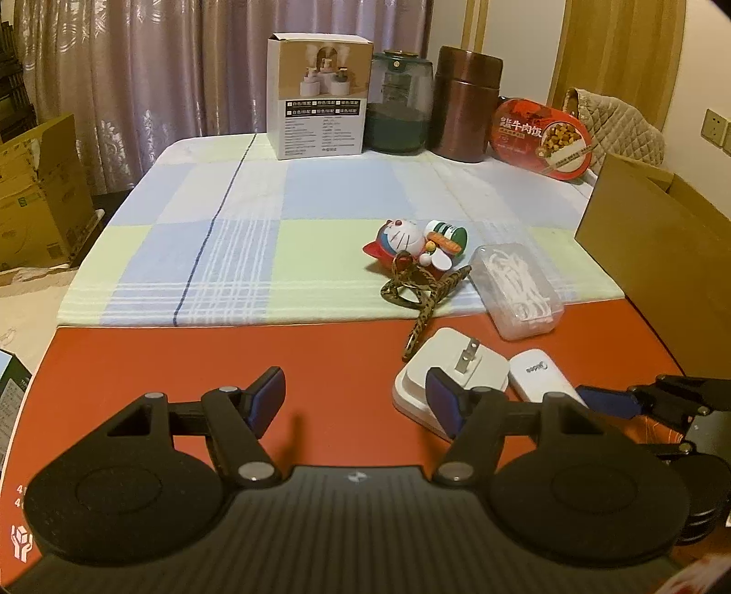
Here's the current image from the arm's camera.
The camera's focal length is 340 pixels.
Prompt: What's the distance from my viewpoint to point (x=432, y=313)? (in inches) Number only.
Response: 10.4

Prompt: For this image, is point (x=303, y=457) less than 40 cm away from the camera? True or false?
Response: true

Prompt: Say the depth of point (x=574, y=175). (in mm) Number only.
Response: 520

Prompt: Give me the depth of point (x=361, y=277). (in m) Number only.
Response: 0.291

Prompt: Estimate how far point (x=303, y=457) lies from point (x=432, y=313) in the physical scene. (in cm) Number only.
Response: 14.8

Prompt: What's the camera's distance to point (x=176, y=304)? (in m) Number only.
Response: 0.247

